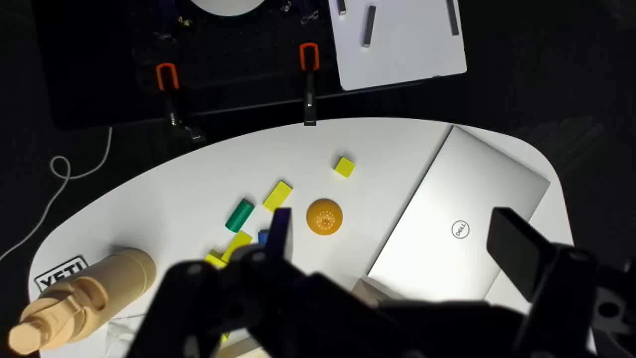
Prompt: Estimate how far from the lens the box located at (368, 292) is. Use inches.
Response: 26.8 inches.

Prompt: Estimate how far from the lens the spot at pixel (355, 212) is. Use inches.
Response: 28.4 inches.

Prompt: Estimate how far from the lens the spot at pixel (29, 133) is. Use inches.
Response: 44.6 inches.

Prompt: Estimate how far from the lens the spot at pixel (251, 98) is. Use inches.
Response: 24.2 inches.

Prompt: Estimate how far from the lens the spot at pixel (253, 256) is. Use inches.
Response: 4.5 inches.

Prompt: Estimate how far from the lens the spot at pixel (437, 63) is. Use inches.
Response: 24.1 inches.

